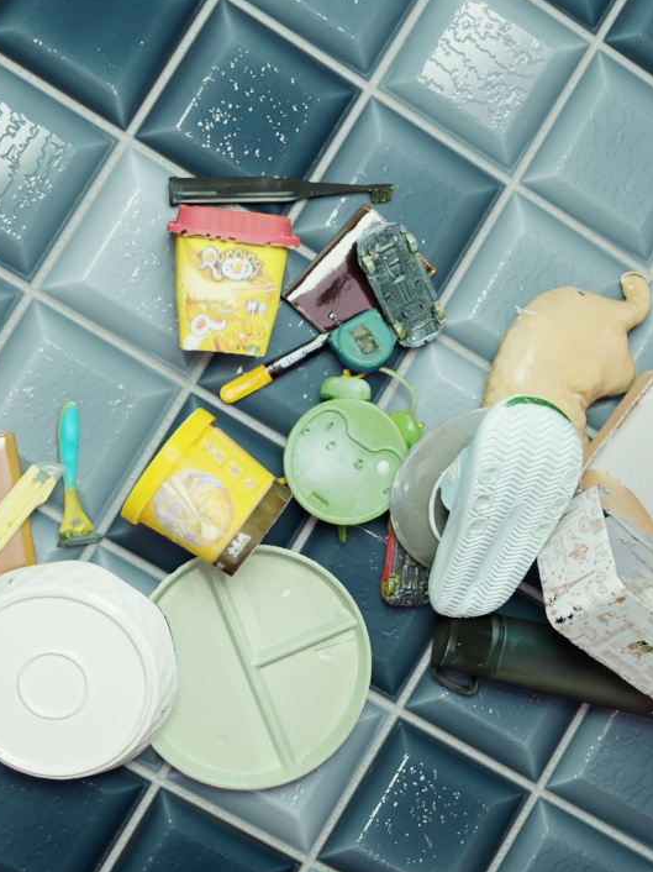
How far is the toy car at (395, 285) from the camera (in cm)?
106.2
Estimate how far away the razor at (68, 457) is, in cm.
103.5
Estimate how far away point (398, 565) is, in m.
1.069
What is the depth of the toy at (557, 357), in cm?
108.7
